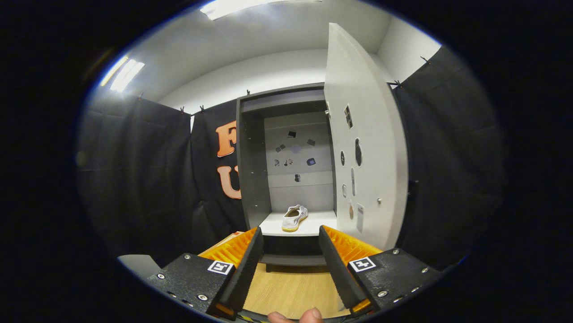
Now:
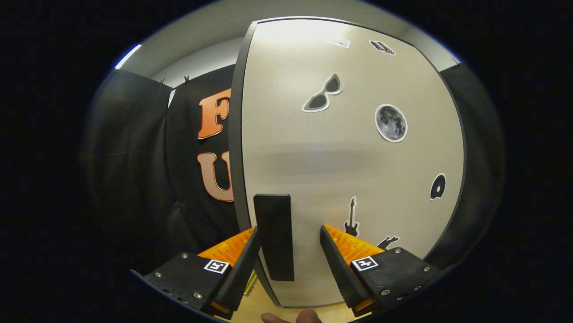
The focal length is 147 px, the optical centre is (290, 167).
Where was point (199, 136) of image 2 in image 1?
[218, 155]
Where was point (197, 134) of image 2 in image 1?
[216, 153]
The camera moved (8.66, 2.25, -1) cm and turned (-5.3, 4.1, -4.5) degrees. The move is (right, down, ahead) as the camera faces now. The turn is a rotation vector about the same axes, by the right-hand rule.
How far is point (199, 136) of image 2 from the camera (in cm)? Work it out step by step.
Same point in image 1: (218, 155)
Lens distortion: too large to triangulate
Estimated depth ≈ 69.6 cm
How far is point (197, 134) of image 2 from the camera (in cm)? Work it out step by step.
Same point in image 1: (216, 153)
Lens distortion: too large to triangulate
Estimated depth ≈ 69.9 cm
